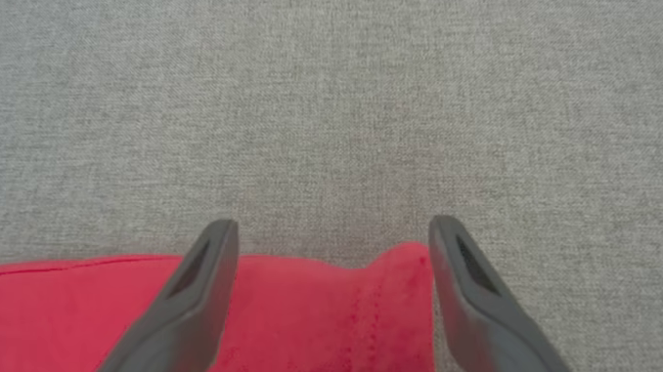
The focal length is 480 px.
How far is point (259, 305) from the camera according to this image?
13.0 cm

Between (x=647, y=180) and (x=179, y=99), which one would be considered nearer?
(x=647, y=180)

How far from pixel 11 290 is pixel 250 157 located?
0.270ft

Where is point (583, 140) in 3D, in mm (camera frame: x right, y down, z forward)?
(81, -15, 152)

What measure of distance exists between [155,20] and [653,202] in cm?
18.3

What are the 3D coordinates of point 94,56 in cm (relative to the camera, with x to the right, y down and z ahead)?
(-8.7, -4.8, 18.3)

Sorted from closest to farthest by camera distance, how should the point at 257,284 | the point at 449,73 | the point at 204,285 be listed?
1. the point at 204,285
2. the point at 257,284
3. the point at 449,73

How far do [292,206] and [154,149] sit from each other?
51mm

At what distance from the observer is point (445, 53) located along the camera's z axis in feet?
0.56

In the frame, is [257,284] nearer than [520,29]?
Yes

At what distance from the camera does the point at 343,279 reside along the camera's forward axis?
0.436ft

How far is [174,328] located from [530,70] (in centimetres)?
14.2

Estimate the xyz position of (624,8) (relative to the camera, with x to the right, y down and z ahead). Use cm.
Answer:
(10.7, -6.5, 17.4)

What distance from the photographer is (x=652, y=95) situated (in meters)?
0.16

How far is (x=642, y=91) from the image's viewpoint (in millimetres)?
159

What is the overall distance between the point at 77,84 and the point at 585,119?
0.575ft

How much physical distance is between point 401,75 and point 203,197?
0.08 meters

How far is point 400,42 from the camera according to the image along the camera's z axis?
174mm

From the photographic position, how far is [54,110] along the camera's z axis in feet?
0.57

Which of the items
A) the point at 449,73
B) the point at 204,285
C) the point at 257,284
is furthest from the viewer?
the point at 449,73

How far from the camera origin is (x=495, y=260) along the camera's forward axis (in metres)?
0.14

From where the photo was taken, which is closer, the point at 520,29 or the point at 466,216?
the point at 466,216

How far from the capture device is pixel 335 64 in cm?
17.1
